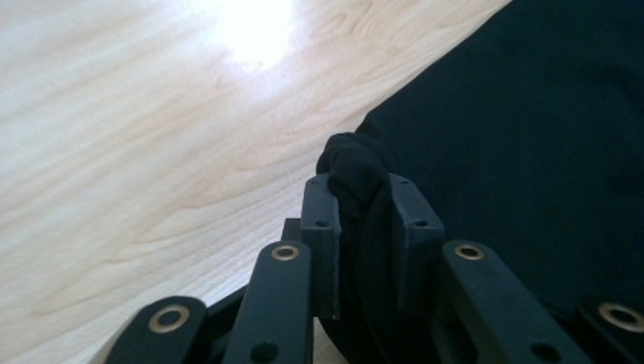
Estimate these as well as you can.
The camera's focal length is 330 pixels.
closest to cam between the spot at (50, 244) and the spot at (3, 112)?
The spot at (50, 244)
